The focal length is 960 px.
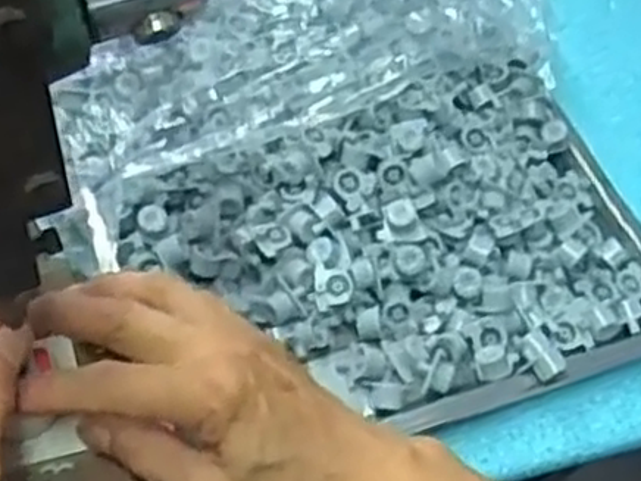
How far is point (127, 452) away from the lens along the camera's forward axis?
0.397 metres

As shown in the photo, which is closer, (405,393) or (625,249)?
(405,393)

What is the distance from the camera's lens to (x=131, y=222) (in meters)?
0.490

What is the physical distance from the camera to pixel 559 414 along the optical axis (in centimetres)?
48.7

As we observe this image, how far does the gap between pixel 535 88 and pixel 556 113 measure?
1.9 centimetres

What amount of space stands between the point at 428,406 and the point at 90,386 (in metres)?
0.176

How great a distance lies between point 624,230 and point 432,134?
116 millimetres

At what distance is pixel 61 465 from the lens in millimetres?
417

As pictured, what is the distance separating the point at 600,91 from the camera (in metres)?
0.609

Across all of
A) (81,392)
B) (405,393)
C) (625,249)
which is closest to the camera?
(81,392)

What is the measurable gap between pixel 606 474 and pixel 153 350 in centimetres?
97.4

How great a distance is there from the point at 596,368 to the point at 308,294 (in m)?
0.150

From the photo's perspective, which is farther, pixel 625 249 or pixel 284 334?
pixel 625 249

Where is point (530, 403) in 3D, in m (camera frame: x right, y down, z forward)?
(0.105, 0.082, 0.491)

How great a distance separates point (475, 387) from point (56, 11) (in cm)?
30.0

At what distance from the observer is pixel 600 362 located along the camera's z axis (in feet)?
1.630

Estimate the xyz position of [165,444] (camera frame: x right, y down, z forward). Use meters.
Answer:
(-0.064, 0.084, 0.392)

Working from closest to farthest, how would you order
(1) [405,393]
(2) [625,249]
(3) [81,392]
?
(3) [81,392]
(1) [405,393]
(2) [625,249]

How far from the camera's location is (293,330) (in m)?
0.480

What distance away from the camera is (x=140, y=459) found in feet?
1.293

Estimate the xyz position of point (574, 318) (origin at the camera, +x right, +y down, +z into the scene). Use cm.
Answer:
(12.9, 4.0, 50.0)

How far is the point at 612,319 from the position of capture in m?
0.499

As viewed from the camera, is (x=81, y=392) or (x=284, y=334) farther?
(x=284, y=334)
